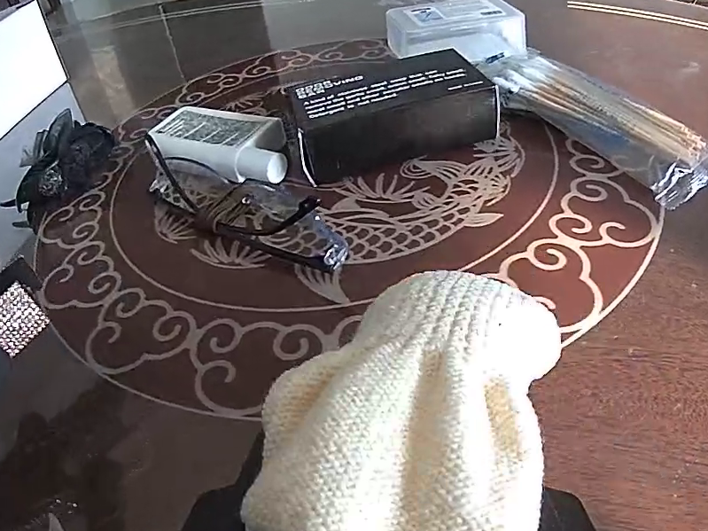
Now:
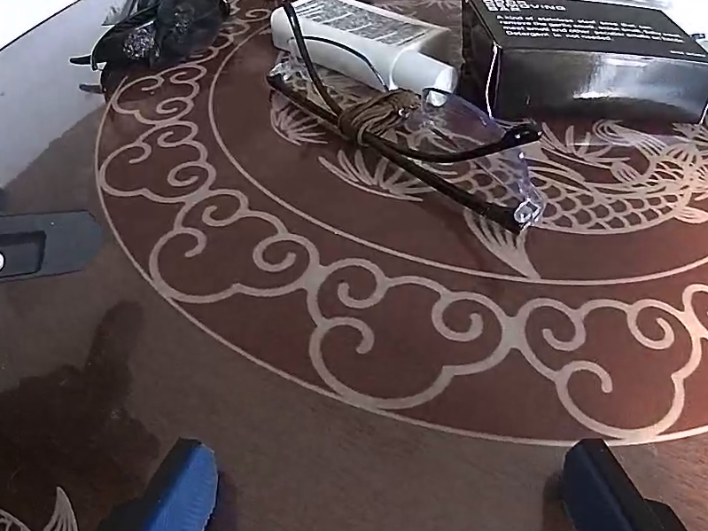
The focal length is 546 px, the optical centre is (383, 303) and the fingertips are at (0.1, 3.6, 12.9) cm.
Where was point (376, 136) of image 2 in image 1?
[227, 224]
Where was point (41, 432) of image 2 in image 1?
[32, 481]
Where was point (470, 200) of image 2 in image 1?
[295, 258]
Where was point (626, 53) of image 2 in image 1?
[410, 103]
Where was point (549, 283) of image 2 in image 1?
[357, 303]
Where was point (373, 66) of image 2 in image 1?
[216, 170]
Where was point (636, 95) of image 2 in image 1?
[428, 133]
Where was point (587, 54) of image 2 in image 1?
[377, 115]
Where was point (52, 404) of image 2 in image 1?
[38, 460]
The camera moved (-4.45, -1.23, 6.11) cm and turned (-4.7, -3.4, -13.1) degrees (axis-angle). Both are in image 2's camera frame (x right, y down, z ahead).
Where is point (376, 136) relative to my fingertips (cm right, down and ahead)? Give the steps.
Same point in image 1: (227, 224)
Lens distortion: too large to triangulate
Estimated depth ≈ 18.6 cm
Right of the camera ≈ -0.3 cm
Down from the camera ≈ -5.9 cm
From the fingertips = (right, down, depth) - fingertips = (-0.3, -5.9, 18.6) - (0.1, 3.6, 12.9) = (-0.4, -9.5, 5.7) cm
Between the fingers? no
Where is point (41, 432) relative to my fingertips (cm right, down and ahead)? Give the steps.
Same point in image 1: (32, 481)
Lens distortion: significant, but it mostly cancels in the depth
Without the rotation = (32, 481) rotated by (4.7, 3.4, 13.1) degrees = (57, 352)
Parallax in y = 352 - 432 = -80 px
Pixels from centre = 352 - 303 = 49 px
Depth = (focal length · move down - pixels from centre · move ahead) / parallax = (546 · (-1.23) - 49 · 6.11) / (-80) = (-671.58 - 299.39) / (-80) = -970.97 / (-80) = 12.1 cm
Right of the camera ≈ -9.1 cm
Down from the camera ≈ 3.4 cm
From the fingertips = (right, down, depth) - fingertips = (-9.1, 3.4, 12.1) - (0.1, 3.6, 12.9) = (-9.2, -0.2, -0.8) cm
Between the fingers? no
